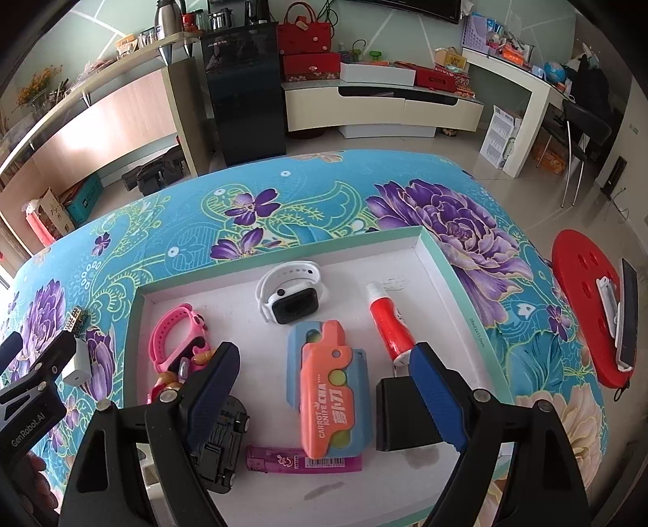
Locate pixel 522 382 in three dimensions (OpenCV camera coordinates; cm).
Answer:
(18.2, 9.4, 15.8)

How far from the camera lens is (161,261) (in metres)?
0.24

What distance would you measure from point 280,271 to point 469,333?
17.3cm

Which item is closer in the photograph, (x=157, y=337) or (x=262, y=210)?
(x=157, y=337)

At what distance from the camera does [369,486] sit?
12.9 cm

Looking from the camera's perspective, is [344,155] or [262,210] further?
[344,155]

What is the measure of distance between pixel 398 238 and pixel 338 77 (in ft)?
4.34

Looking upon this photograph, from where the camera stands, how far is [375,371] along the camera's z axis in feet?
0.59

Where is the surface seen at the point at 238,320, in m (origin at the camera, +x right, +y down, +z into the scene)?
(-0.074, 0.036, 0.206)

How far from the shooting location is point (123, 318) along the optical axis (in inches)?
8.17

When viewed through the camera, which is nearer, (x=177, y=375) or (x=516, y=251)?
(x=177, y=375)

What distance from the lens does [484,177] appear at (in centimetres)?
113.9

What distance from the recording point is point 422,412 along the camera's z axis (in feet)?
0.45

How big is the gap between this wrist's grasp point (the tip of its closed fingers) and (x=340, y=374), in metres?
0.03

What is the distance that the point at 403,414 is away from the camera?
0.447 feet

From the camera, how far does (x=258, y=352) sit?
0.19 metres

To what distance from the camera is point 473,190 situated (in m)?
0.31

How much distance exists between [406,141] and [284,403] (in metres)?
1.56

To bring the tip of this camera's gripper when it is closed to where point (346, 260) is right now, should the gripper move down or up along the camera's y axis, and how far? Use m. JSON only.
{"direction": "up", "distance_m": 0.054}

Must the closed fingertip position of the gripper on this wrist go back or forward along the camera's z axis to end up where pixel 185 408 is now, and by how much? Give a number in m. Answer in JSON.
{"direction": "back", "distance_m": 0.066}

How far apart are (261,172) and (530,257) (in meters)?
0.38

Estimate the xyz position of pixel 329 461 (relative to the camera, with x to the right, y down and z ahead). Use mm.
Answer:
(4, 122, 134)

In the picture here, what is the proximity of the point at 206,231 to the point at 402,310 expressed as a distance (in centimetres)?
22.7

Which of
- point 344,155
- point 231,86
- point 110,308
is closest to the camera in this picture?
point 110,308

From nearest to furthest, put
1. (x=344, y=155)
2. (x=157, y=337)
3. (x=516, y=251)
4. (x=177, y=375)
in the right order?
(x=177, y=375)
(x=157, y=337)
(x=516, y=251)
(x=344, y=155)

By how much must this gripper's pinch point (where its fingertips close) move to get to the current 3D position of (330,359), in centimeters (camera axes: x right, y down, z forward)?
(0.4, 1.2, 1.5)

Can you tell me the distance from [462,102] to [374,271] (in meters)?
1.62
